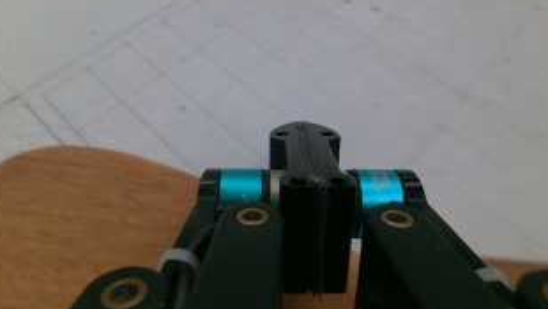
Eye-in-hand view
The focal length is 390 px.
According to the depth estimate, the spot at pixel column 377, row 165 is 13.8 cm from the camera.
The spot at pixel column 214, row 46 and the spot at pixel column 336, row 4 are 6.4 cm apart.
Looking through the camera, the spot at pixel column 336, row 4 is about 18.1 cm away.
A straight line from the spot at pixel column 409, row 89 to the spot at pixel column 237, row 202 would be 10.6 cm long.
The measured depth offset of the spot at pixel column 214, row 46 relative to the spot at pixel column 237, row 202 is 8.2 cm.
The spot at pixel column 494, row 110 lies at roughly 15.4 cm from the camera.
